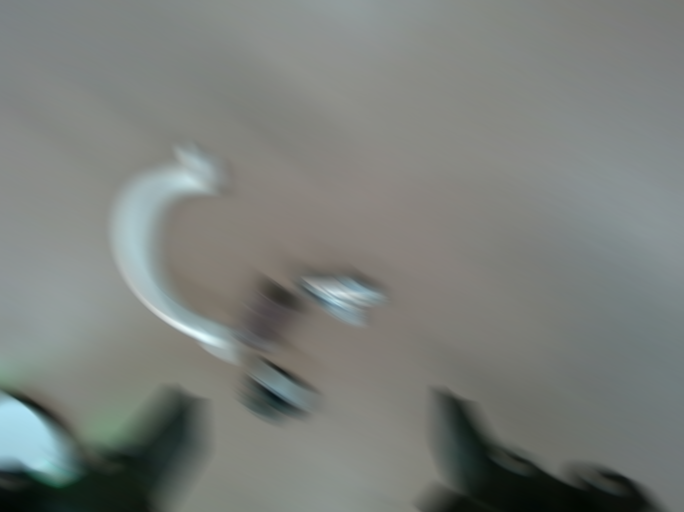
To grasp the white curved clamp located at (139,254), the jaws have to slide left.
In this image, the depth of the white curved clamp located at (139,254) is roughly forty centimetres.
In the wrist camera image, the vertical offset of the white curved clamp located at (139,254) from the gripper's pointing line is five centimetres up.
